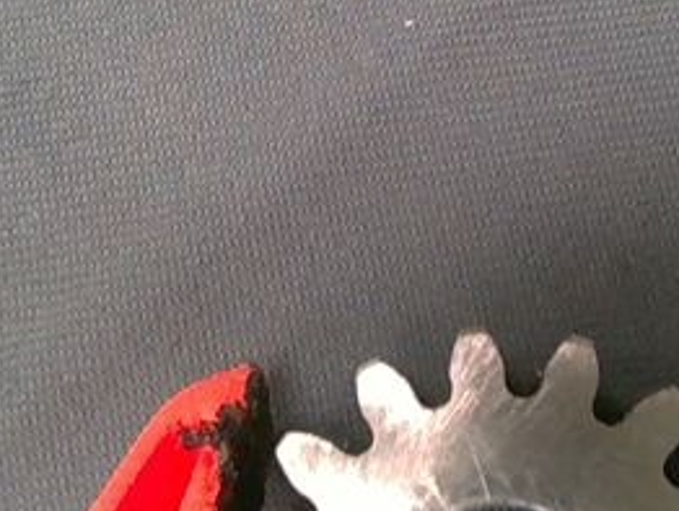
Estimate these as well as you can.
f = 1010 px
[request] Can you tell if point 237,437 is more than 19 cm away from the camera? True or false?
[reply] False
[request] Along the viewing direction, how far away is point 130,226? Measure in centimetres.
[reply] 10.6
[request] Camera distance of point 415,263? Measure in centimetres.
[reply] 10.1
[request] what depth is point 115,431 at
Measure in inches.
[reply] 4.0
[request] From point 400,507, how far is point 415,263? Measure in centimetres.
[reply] 2.5
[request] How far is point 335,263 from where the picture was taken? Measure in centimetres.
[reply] 10.2
